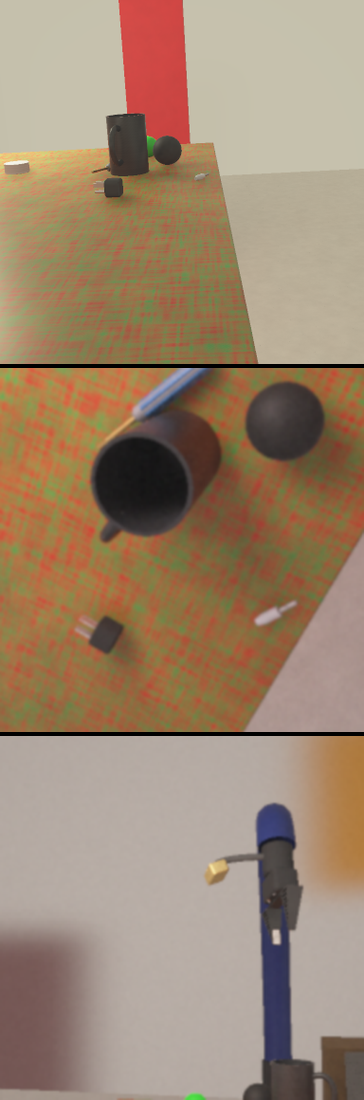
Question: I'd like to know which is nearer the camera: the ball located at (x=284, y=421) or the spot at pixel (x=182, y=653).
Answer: The ball located at (x=284, y=421)

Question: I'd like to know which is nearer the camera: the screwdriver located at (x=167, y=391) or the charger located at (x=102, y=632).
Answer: The screwdriver

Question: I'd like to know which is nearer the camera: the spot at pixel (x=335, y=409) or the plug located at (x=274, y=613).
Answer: The spot at pixel (x=335, y=409)

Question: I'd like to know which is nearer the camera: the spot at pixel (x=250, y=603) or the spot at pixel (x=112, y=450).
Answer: The spot at pixel (x=112, y=450)

